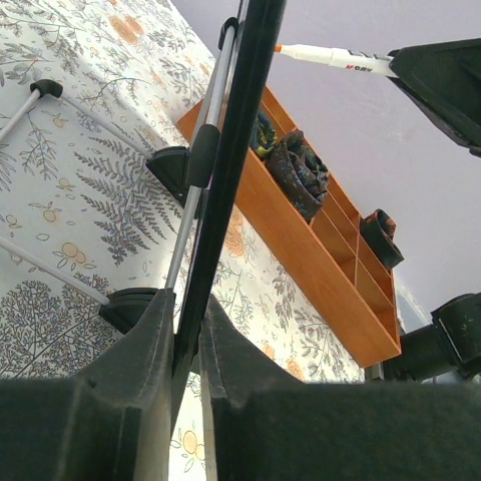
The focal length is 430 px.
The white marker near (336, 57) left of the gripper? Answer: no
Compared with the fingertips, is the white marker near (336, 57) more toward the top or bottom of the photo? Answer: top
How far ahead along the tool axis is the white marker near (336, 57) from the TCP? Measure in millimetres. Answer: around 157 millimetres
